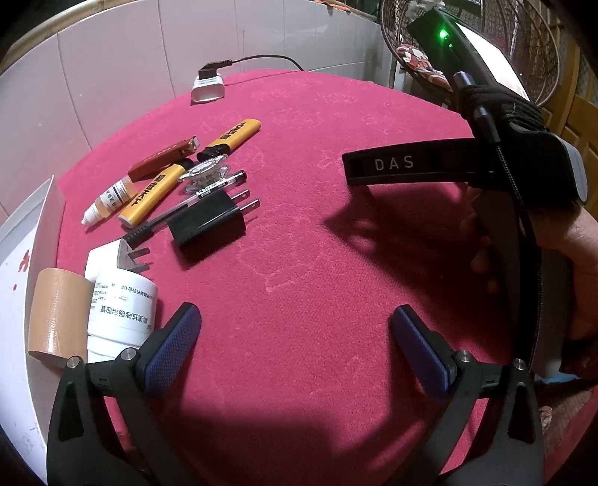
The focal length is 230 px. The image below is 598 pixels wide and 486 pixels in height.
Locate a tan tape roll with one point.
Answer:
(59,314)

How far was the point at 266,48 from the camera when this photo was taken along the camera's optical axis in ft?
1.47

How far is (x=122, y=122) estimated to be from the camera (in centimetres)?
27.3

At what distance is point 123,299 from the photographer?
0.258 ft

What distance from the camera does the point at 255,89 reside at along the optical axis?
1.065 ft

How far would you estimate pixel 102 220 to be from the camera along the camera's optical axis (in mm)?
151

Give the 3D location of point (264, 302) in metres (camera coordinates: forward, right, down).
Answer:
(0.116, -0.016, 0.030)

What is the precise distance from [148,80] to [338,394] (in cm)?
49.4

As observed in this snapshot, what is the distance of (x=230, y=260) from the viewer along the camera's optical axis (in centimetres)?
13.0

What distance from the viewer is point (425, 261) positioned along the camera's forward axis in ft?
0.43

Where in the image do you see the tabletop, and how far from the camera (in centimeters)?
(336,262), 13.1 centimeters

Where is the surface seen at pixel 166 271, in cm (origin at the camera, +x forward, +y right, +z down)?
(12.5, -8.0, 1.6)

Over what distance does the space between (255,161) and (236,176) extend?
0.03 meters

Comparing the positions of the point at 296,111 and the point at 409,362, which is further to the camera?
the point at 296,111

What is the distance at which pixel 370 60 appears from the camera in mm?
1049

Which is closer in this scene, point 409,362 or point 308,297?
point 409,362

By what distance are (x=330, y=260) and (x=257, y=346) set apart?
63 millimetres

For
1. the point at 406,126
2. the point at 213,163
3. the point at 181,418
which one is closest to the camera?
the point at 181,418

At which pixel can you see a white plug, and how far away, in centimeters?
(111, 258), 10.0 centimeters

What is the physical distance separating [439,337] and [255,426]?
88 millimetres
